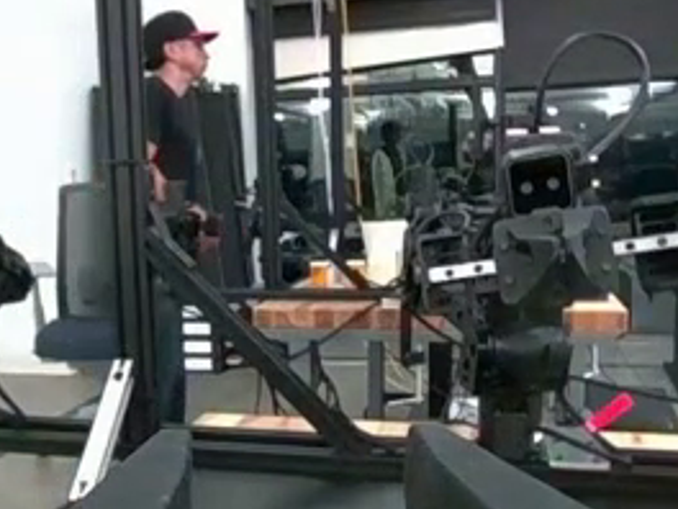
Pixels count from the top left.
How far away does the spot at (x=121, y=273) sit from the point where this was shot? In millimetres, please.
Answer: 824 mm
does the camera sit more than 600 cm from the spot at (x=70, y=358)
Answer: No
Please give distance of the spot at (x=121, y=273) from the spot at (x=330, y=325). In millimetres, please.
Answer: 1065 mm
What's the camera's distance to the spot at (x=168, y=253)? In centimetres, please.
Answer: 82.3 cm
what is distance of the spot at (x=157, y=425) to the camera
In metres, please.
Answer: 0.838 m
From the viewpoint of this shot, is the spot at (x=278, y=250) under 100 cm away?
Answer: No
